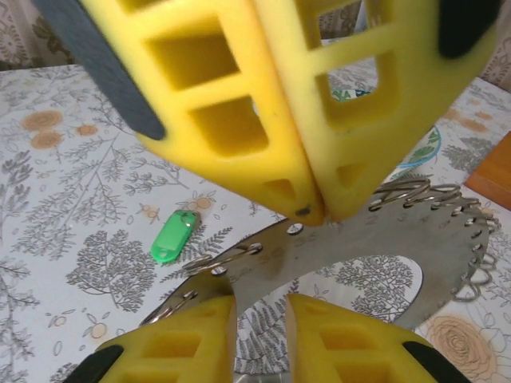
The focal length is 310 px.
> If the photo were rotated a quarter turn clockwise, would the green key at <172, 237> end up nearer the top or bottom?
1. bottom 2. top
2. top
> Sweeping sideways from the photo's centre, which direction gets you to the small green-and-white leaf-patterned bowl at <426, 149> before you hit the edge, left or right?
1. left 2. right
2. right
> If the camera pans right, does the small green-and-white leaf-patterned bowl at <426, 149> leave the frame earlier or later than whatever is at the centre right now?
1. earlier 2. later
2. later
